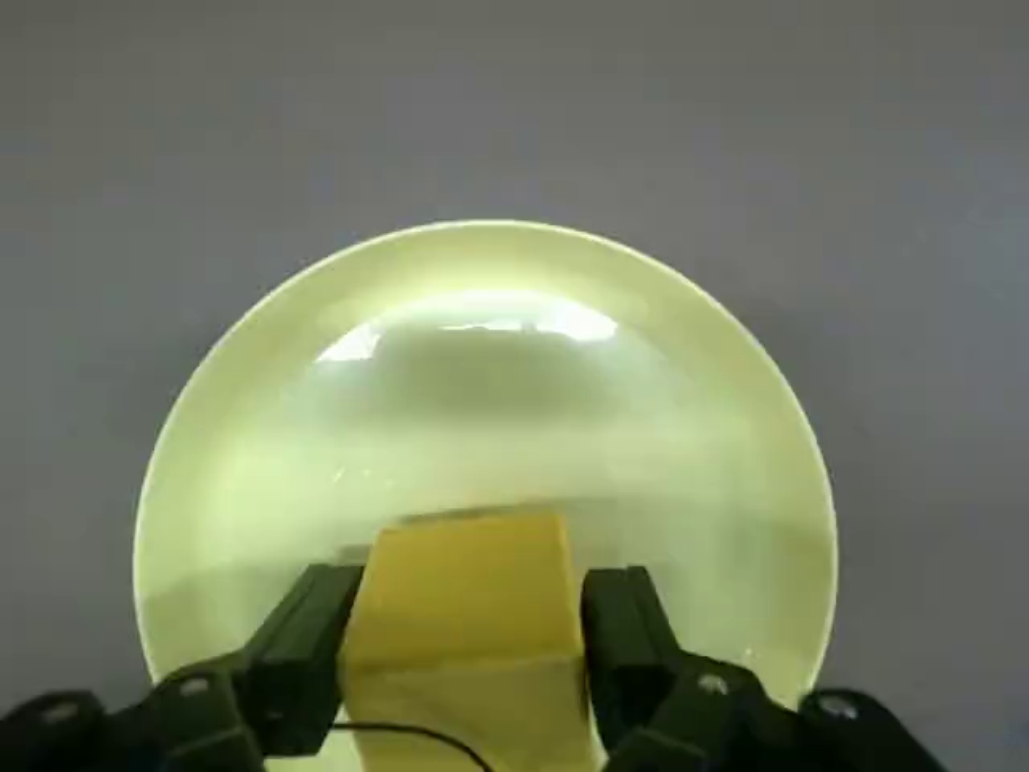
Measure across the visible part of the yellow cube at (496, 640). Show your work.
Real span ≈ 4.5 cm
Edge pixels: (343, 640), (582, 640)
Apparent span = 582 - 343 = 239 px
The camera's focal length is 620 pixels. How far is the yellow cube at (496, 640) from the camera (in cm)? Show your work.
Distance = focal length · real span / apparent span = 620 · 4.5 / 239 = 11.7 cm
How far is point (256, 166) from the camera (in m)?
0.174
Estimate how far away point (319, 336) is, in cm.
17.0
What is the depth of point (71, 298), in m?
0.174
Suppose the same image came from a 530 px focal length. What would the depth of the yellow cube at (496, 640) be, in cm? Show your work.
Distance = focal length · real span / apparent span = 530 · 4.5 / 239 = 10.0 cm
